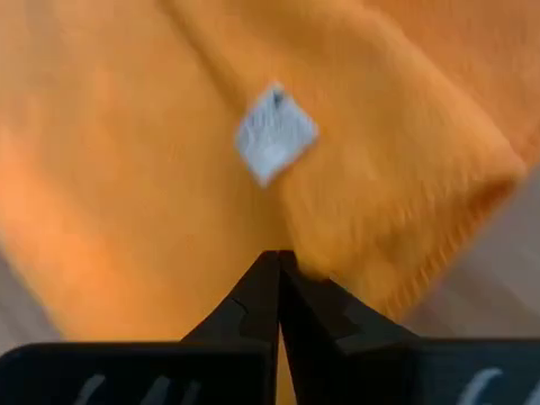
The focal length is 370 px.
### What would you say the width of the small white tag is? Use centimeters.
2.3cm.

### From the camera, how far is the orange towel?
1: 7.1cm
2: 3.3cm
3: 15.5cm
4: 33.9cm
3

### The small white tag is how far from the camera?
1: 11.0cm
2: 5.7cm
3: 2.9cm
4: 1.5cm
1

